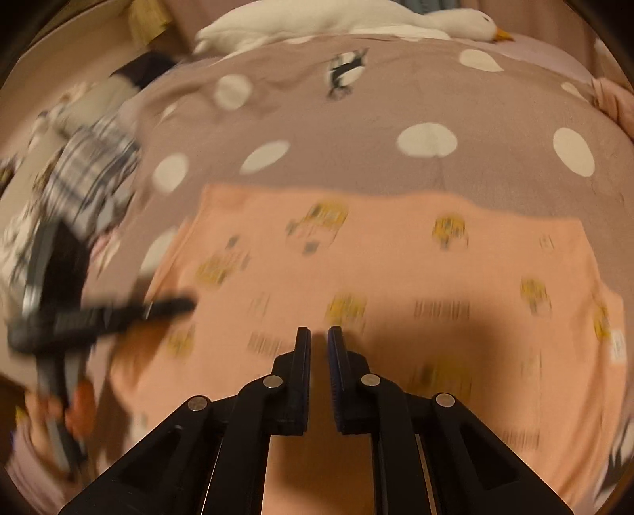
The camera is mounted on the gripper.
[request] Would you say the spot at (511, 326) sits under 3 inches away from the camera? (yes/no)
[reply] No
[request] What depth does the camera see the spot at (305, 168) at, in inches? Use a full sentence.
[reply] The distance from the camera to the spot at (305, 168) is 9.8 inches.
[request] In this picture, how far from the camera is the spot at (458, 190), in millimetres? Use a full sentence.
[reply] Looking through the camera, the spot at (458, 190) is about 174 millimetres away.
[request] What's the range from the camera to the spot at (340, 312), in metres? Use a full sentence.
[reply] The estimated depth of the spot at (340, 312) from the camera is 0.143 metres.
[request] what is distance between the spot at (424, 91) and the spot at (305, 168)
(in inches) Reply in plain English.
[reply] Straight-line distance, the spot at (424, 91) to the spot at (305, 168): 7.4 inches.
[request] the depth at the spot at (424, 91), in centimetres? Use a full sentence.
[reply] The depth of the spot at (424, 91) is 22.2 centimetres.
